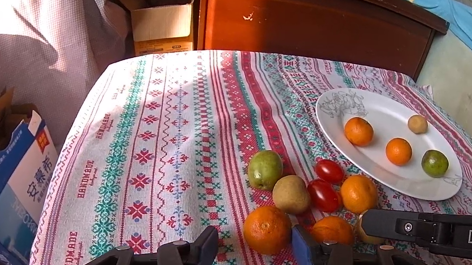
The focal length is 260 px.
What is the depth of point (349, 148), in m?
0.244
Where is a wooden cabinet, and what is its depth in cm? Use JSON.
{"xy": [309, 15], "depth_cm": 35.7}
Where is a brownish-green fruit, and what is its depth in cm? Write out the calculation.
Pixel: (291, 194)
Opposite edges: (283, 177), (298, 214)
Span in the image = sqrt((298 - 283)^2 + (214 - 177)^2) = 40 px
True span ≈ 2.9 cm
Depth = focal length * true span / span in the image = 260 * 2.9 / 40 = 18.9 cm
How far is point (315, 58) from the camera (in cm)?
39.7
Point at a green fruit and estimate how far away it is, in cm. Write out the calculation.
Pixel: (265, 169)
Opposite edges: (262, 190), (268, 150)
Span in the image = sqrt((268 - 262)^2 + (190 - 150)^2) = 40 px
True span ≈ 3.2 cm
Depth = focal length * true span / span in the image = 260 * 3.2 / 40 = 20.8 cm
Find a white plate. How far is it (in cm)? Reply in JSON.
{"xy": [330, 99], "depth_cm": 30.8}
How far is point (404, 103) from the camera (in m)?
0.383
